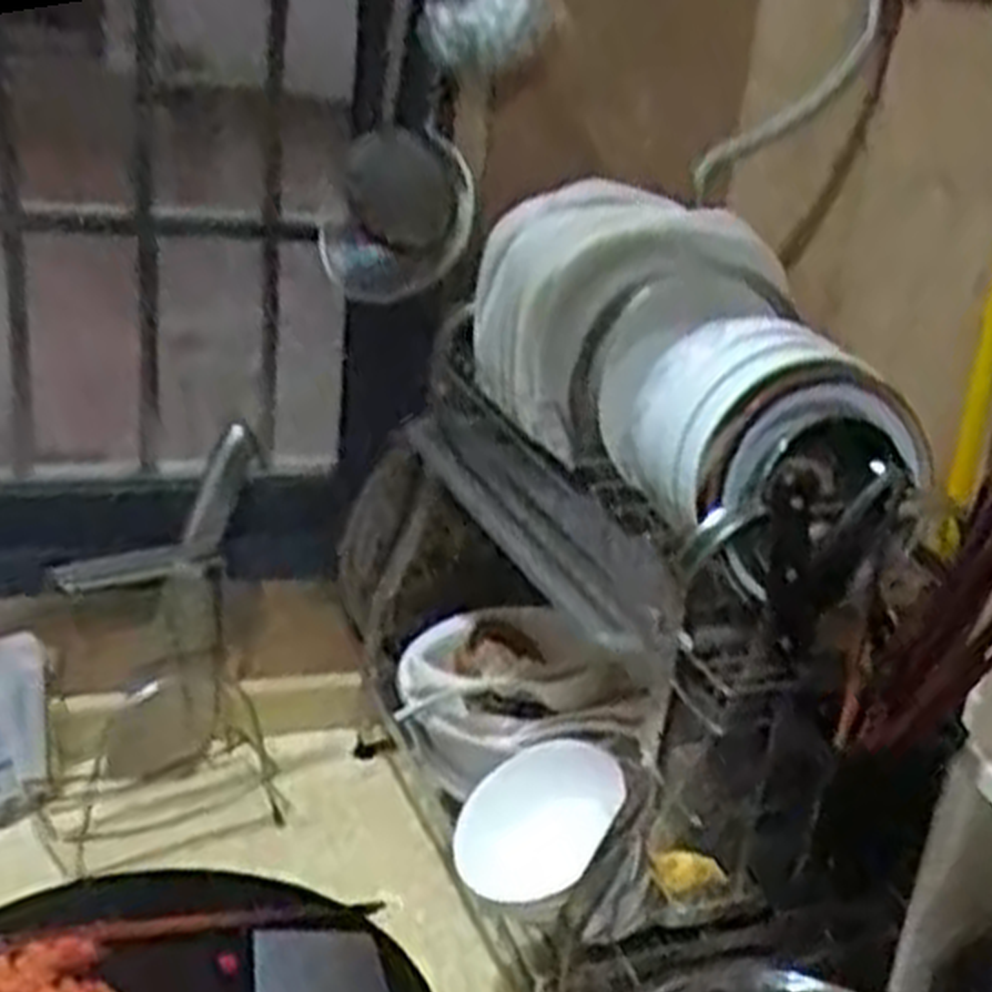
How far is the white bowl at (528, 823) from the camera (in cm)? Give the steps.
Edge pixels: (455, 823), (613, 823)
Actual span ≈ 10.3 cm
Apparent span = 613 - 455 = 158 px
Focal length ≈ 1410 px
Depth = focal length * actual span / apparent span = 1410 * 10.3 / 158 = 91.9 cm
